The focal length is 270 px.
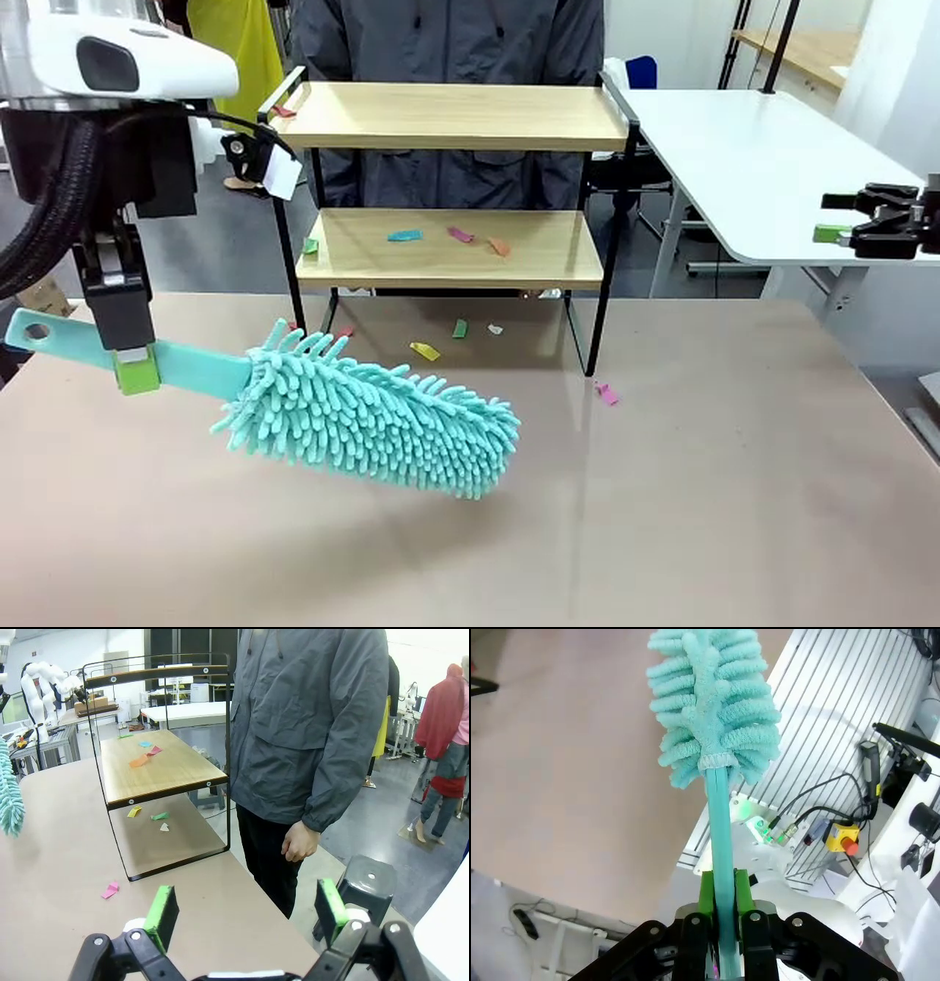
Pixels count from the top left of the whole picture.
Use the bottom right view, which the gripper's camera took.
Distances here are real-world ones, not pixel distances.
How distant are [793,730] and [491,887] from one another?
216.2 centimetres

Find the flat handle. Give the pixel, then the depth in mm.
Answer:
(719,812), 117 mm

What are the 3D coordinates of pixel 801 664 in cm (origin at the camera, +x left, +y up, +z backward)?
(-20.3, 31.4, -49.3)

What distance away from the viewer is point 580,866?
1.527ft

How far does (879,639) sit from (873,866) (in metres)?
0.61

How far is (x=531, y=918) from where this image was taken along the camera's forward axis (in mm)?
1626

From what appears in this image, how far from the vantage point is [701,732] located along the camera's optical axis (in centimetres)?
11.4

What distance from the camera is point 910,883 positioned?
0.52 meters

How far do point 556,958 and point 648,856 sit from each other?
1.75 metres

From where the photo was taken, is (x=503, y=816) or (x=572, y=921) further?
(x=572, y=921)

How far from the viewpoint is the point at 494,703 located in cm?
29.8

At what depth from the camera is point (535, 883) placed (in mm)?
467

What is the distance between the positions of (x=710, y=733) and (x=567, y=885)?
50.6cm

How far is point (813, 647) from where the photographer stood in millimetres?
476

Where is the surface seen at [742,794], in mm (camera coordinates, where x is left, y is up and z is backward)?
(-79, 35, -605)

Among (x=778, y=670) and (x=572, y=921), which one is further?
(x=572, y=921)

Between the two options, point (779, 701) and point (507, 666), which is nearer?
point (507, 666)

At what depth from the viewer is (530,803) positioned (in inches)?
15.35
